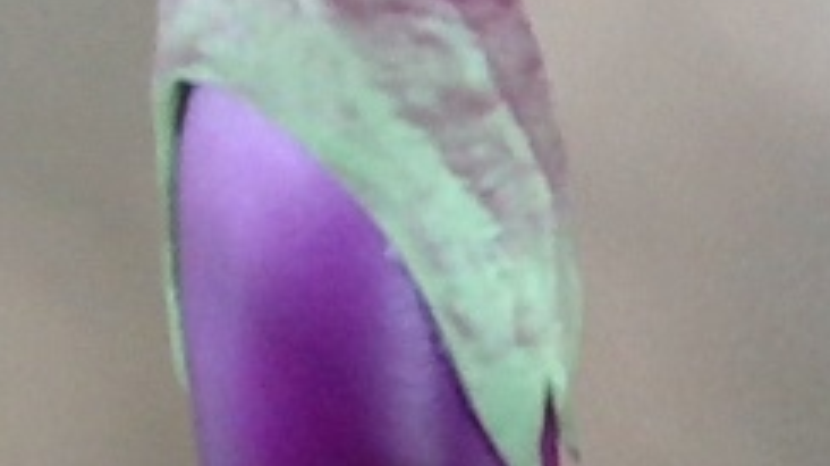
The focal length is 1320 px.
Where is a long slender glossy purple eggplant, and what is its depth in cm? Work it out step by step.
Position in the image: (358, 141)
Edge pixels: (175, 292), (568, 257)
Size in pixels = √((568 - 175)² + (292 - 257)²) = 395 px
Physical size ≈ 3.3 cm
Distance = focal length · physical size / size in pixels = 1320 · 3.3 / 395 = 11.0 cm
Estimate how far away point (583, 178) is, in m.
0.251
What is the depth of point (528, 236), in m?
0.106
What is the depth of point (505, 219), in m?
0.105
